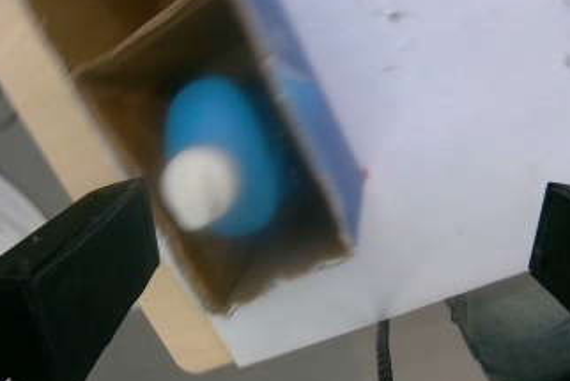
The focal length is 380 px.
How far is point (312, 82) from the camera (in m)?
0.306
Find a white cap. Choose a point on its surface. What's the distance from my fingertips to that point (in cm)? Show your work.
Where the fingertips would meet: pixel (339, 201), depth ~ 11.2 cm
White cap: pixel (199, 178), depth ~ 15.9 cm
Ahead = object depth - fingertip depth = 15.9 - 11.2 = 4.7 cm
Right of the fingertips ~ -5.4 cm
Down from the fingertips ~ -0.7 cm
Distance = sqrt(ahead**2 + right**2 + down**2) = sqrt(4.7**2 + (-5.4)**2 + (-0.7)**2) = 7.2 cm
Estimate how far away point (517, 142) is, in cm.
32.1
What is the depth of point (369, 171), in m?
0.344
